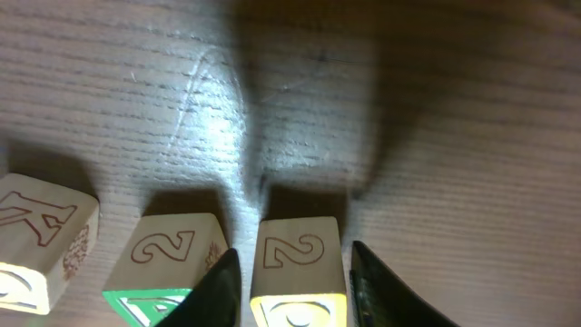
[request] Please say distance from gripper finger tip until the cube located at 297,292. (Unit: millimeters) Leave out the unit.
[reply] 9
